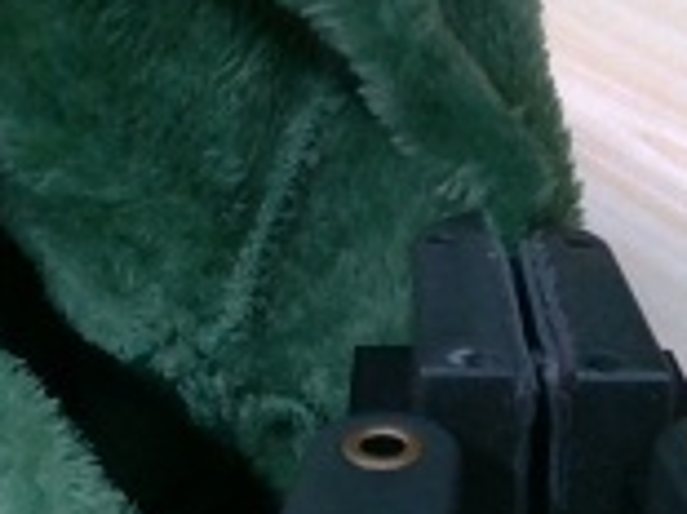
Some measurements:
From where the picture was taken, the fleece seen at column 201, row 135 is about 5.6 inches away.
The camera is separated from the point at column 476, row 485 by 3.0 inches.
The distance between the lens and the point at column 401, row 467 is 2.6 inches.
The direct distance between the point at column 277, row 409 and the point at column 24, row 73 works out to 2.4 inches.
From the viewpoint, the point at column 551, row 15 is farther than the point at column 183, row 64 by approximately 6.4 inches.
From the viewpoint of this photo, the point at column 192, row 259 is 5.8 inches away.
